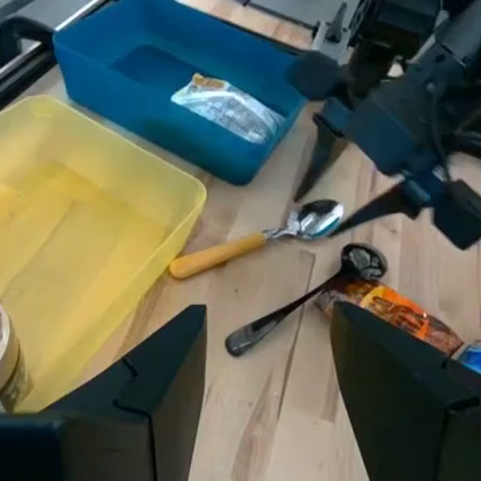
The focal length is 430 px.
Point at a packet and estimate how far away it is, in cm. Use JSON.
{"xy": [358, 291], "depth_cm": 40.6}
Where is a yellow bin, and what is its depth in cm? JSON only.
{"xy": [38, 213], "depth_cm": 38.8}
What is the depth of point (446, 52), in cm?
27.8
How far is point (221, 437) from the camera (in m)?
0.308
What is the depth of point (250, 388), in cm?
33.5
